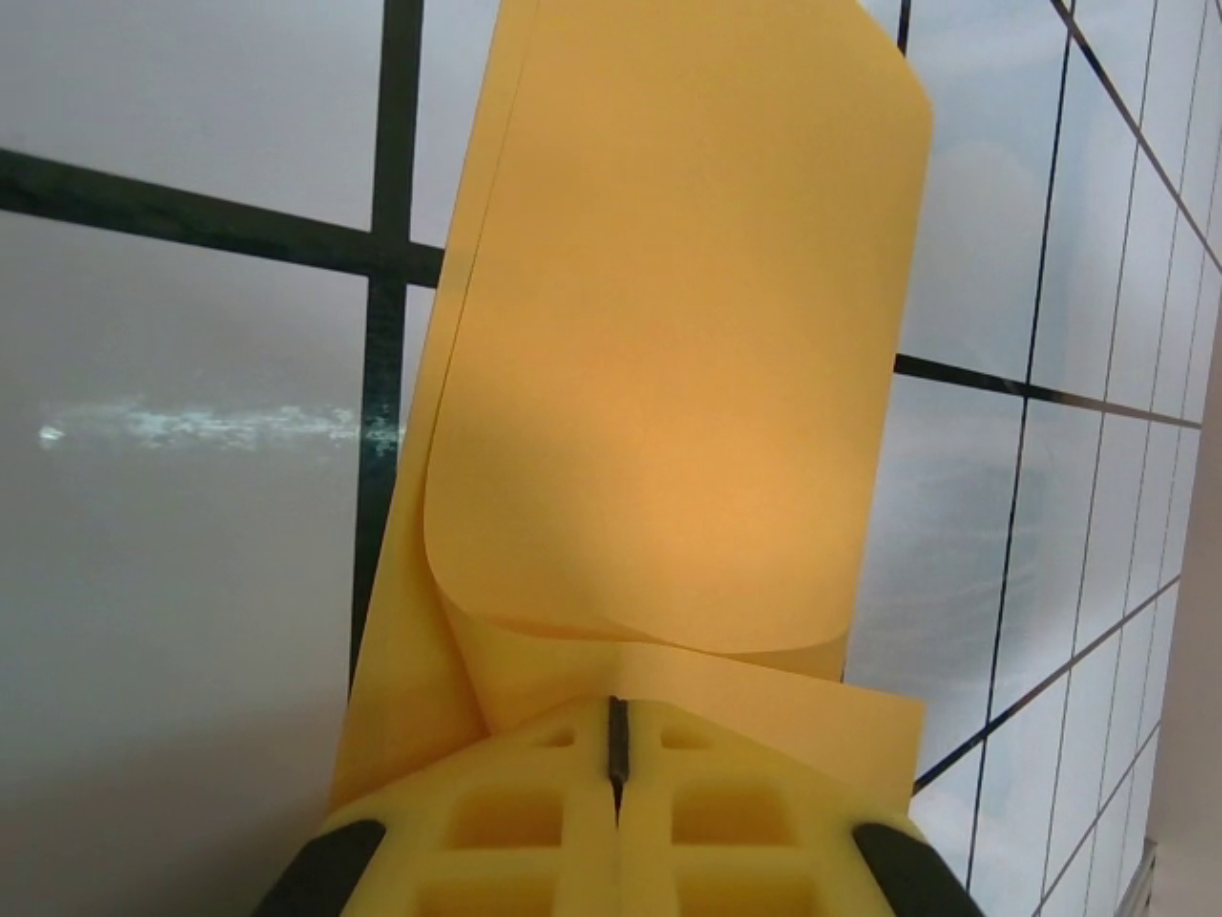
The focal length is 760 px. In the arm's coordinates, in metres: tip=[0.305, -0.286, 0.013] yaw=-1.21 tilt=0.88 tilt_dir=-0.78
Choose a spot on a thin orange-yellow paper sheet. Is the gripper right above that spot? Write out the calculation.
Thin orange-yellow paper sheet: at (631, 507)
Going straight down, the gripper lands at: (593, 726)
Offset right in the image ≈ 0.006 m
Offset up in the image ≈ 0.029 m
Image right, in the arm's axes = (cos(yaw), sin(yaw)) = (cos(-1.21), sin(-1.21)) = (0.353, -0.936)
Image up, in the arm's axes = (-sin(yaw), cos(yaw)) = (0.936, 0.353)
Move = offset right × image right + offset up × image up = 0.006 × (0.353, -0.936) + 0.029 × (0.936, 0.353) = (0.029, 0.005) m
Goal = tip + move = (0.305, -0.286) + (0.029, 0.005) = (0.334, -0.281) m
Distance to move = √(0.029² + 0.005²) = 0.029 m
Lined up (within 0.02 m)? 0.029 ≥ 0.02, so no
